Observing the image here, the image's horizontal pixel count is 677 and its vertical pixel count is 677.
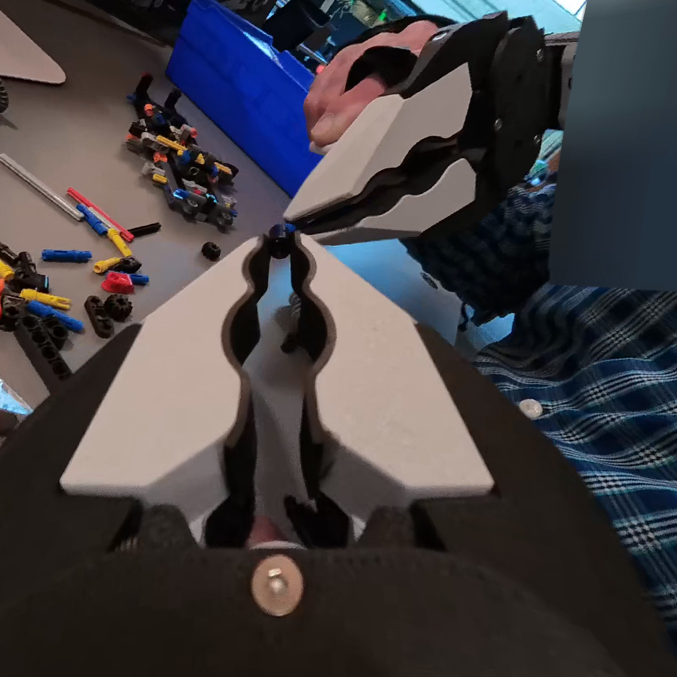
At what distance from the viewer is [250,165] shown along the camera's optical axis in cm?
48.1

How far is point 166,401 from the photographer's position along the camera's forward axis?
0.075 meters

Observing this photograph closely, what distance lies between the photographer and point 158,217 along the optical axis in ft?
0.926

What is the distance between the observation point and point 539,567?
62 millimetres

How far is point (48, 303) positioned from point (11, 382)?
4.2 cm

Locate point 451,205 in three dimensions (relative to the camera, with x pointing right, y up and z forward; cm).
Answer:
(5.1, 6.3, 20.2)

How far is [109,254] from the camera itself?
0.227 meters

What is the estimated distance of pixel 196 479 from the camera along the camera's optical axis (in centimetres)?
6.8

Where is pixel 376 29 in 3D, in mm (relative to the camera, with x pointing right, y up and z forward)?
(21, 175, 228)

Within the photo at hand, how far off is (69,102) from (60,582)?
371mm

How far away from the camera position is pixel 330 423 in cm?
7.5

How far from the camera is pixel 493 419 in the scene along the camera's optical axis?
8.0 cm

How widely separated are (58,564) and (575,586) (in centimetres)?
6.4

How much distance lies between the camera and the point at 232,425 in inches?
2.86

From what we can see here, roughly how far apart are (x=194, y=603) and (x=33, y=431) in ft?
0.134

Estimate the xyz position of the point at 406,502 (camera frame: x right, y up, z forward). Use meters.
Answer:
(0.009, -0.023, 0.067)
